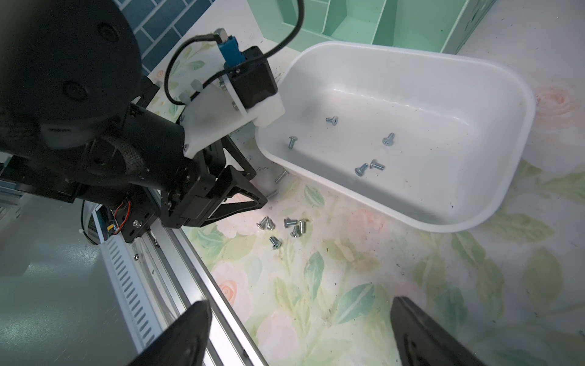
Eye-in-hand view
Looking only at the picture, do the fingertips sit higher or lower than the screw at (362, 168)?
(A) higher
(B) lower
B
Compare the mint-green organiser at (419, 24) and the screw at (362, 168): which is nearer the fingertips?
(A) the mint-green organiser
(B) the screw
B
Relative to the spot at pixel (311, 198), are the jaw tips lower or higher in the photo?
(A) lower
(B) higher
A
